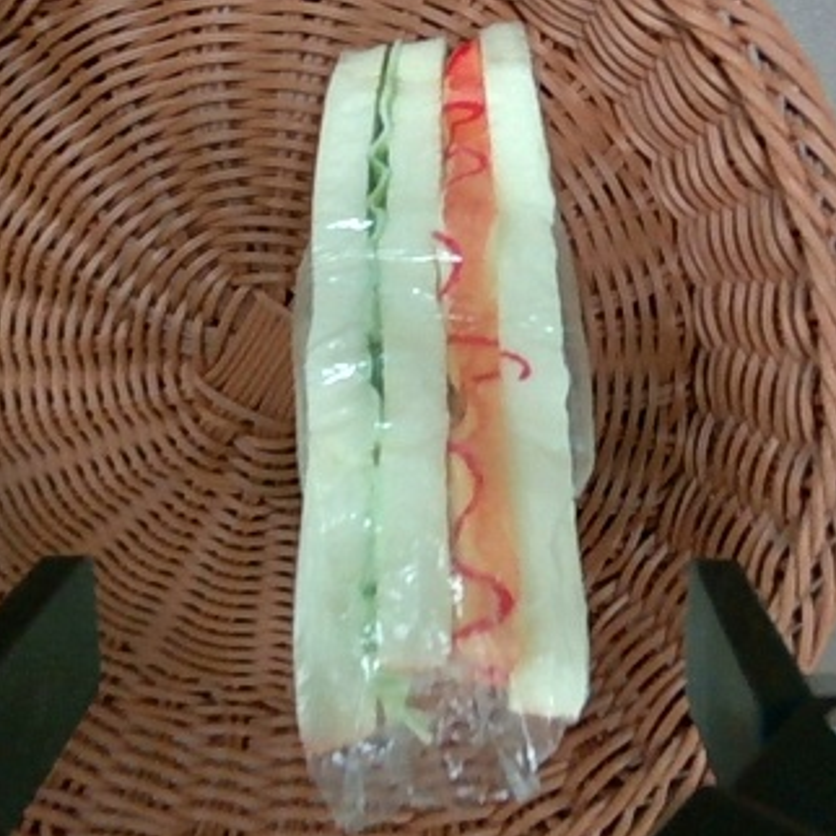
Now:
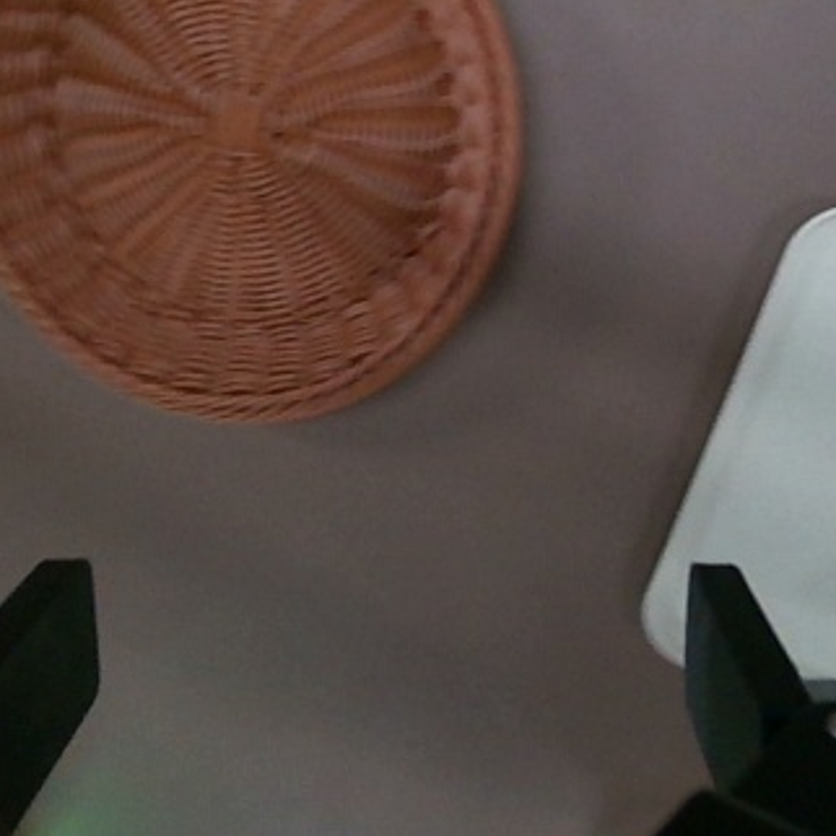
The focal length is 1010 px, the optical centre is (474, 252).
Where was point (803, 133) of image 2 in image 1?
out of view
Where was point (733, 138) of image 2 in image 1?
out of view
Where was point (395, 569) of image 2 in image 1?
out of view
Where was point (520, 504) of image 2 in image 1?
out of view
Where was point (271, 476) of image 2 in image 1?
out of view
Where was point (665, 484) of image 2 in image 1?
out of view
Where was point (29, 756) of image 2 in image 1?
on the gripper
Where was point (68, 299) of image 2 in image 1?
out of view
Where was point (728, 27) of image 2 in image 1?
out of view
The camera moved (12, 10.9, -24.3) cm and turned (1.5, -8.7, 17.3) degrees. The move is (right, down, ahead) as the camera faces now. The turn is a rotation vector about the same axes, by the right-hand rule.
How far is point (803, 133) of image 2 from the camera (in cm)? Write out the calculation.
Match in image 1: out of view, so can't triangulate
Estimated depth ≈ 49.0 cm
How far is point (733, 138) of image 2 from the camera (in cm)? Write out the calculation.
Match in image 1: out of view, so can't triangulate
Estimated depth ≈ 49.6 cm
